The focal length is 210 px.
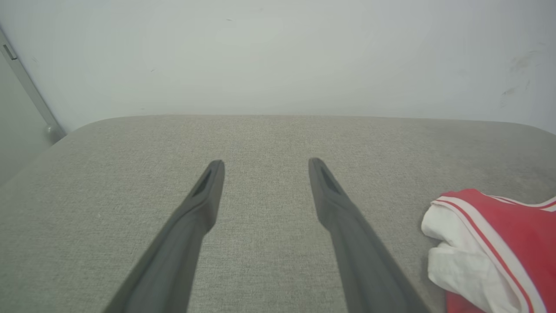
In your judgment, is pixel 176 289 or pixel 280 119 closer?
pixel 176 289

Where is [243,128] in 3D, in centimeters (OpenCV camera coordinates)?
(-6.1, -3.8, 40.0)

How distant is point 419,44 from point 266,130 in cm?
47.9

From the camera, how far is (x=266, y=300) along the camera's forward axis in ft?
0.583

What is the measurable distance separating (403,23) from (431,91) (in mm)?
231

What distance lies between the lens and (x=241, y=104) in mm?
617

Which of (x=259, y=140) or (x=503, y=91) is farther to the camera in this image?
(x=503, y=91)

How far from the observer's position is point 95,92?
1.889ft

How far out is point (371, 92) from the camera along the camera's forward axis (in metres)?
0.615

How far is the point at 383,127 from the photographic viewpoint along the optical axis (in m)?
0.423

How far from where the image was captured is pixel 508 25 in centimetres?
52.6

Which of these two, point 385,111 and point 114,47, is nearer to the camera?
point 114,47

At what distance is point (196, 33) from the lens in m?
0.506

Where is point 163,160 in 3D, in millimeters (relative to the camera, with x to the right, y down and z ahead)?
(-167, 16, 314)

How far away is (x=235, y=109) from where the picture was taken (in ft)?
2.046

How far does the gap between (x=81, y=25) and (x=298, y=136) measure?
1.884ft

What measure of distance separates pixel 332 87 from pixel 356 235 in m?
0.587
